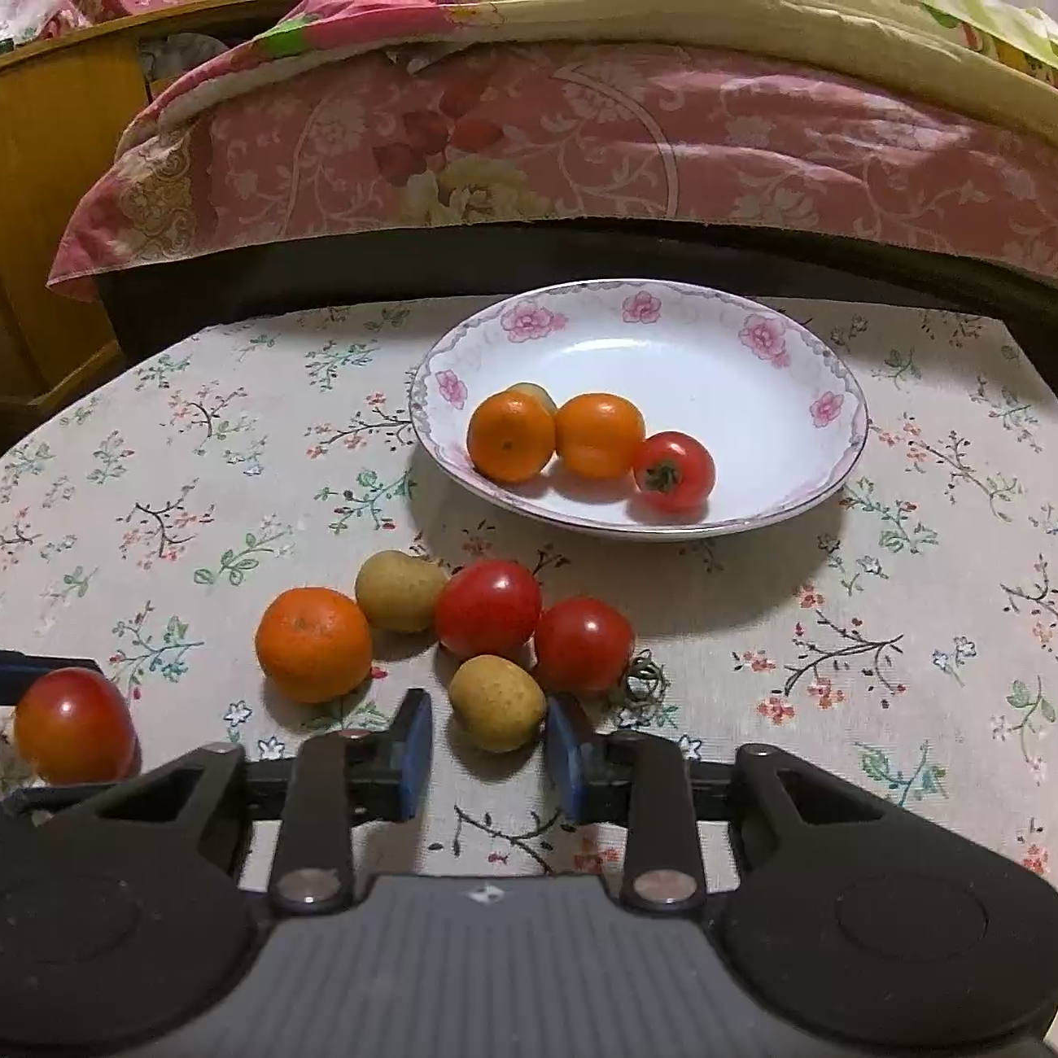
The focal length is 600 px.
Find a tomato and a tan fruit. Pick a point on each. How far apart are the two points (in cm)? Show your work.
Tomato: pixel (75, 732), depth ≈ 14.4 cm
Tan fruit: pixel (500, 706), depth ≈ 13.9 cm
Gap in the image plane ≈ 12.7 cm
Depth gap = 14.4 − 13.9 = 0.5 cm
Total distance = √(gap in the image plane² + depth gap²) = √(12.7² + 0.5²) = 12.7 cm
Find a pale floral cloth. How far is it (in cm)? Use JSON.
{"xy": [929, 633], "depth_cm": 16.6}
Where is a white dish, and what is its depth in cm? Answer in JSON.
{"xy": [722, 369], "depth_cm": 26.1}
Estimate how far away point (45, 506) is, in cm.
27.2
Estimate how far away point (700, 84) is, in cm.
22.5
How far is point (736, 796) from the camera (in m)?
0.080
